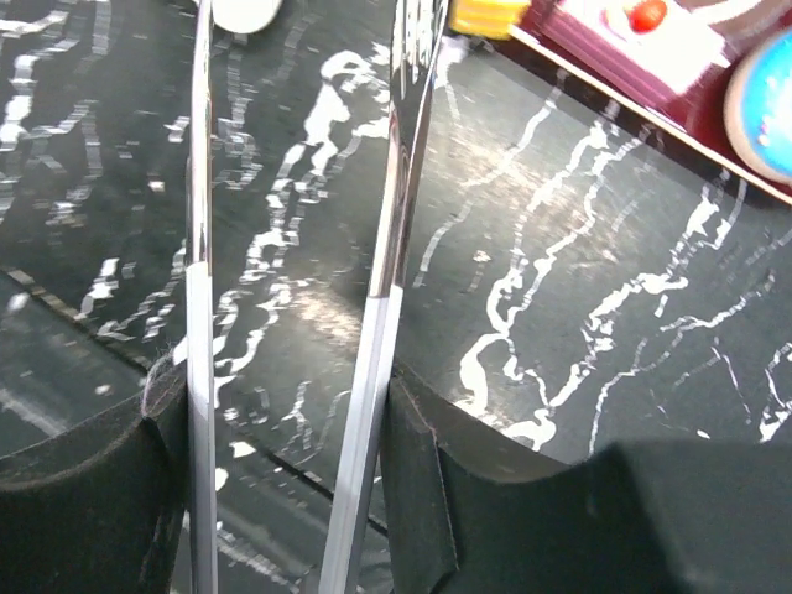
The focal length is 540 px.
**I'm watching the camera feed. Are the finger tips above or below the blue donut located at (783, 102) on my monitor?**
below

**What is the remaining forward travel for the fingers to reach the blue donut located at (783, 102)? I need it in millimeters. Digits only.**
126

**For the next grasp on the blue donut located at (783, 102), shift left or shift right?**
right

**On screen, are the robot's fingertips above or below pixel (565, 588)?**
above

